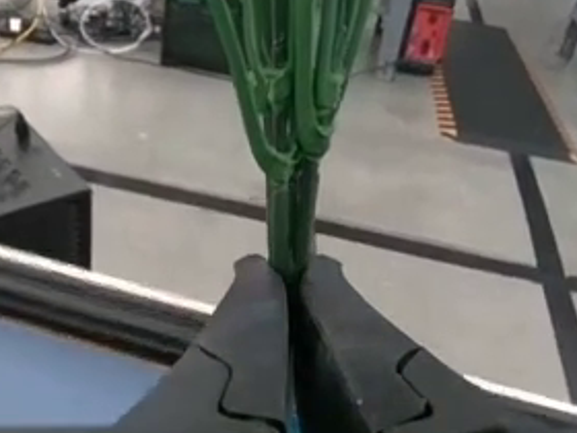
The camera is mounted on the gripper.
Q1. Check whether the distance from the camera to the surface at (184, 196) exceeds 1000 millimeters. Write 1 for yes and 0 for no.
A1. 1

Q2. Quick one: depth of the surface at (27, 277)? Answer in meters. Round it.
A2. Approximately 0.31 meters.

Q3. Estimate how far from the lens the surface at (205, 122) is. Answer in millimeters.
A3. Approximately 2306 millimeters.

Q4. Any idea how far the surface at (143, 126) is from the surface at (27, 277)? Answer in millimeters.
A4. Approximately 1967 millimeters.

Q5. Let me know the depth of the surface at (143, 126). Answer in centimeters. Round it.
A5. Approximately 221 centimeters.

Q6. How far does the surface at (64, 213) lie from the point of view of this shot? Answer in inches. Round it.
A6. Approximately 34 inches.

